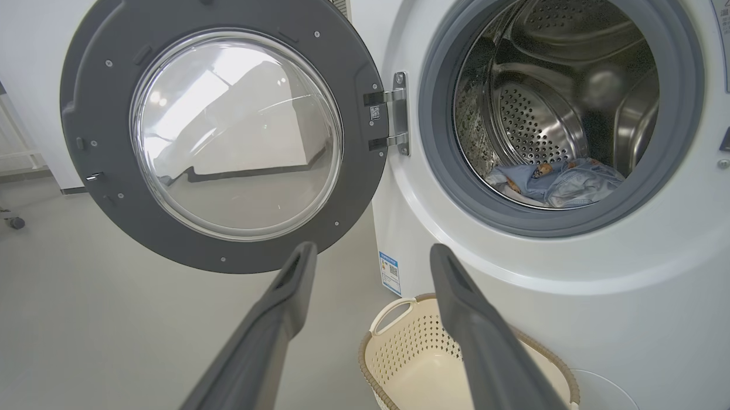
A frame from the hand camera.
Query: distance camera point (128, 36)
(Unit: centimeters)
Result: Point (128, 36) is at a depth of 32.4 centimeters.
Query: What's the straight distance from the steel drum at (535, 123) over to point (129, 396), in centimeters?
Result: The Euclidean distance from the steel drum at (535, 123) to point (129, 396) measures 99.3 centimeters.
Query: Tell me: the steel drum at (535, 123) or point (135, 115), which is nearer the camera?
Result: In this photo, of the steel drum at (535, 123) and point (135, 115), the one closer to the camera is point (135, 115).
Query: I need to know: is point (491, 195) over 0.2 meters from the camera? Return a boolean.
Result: True
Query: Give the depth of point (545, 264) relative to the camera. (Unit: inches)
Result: The z-distance from the camera to point (545, 264) is 15.6 inches.
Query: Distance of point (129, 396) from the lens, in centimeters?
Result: The camera sees point (129, 396) at a depth of 53.3 centimeters.
